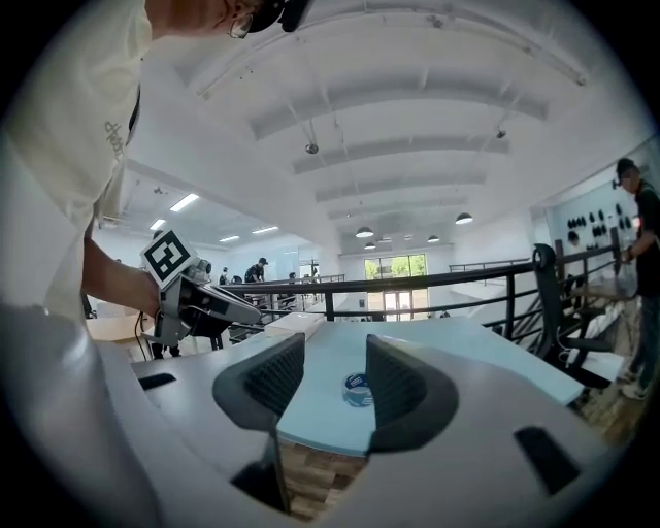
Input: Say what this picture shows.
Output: A wide-angle view from a gripper shows its two dark jaws in front of a small round object on a light blue table, with people working in a large room beyond.
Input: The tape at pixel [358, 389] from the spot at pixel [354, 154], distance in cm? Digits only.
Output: 398
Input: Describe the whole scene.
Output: Two dark gripper jaws point towards a pale blue tabletop holding a small round blue and white item. On the left, a person in a light-coloured top holds a device with a black and white square marker on it. Behind a dark railing is a bright, white-walled hall with a high curved ceiling, hanging lamps and several other people.
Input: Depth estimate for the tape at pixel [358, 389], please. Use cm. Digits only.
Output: 33
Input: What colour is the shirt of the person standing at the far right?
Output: The shirt is black.
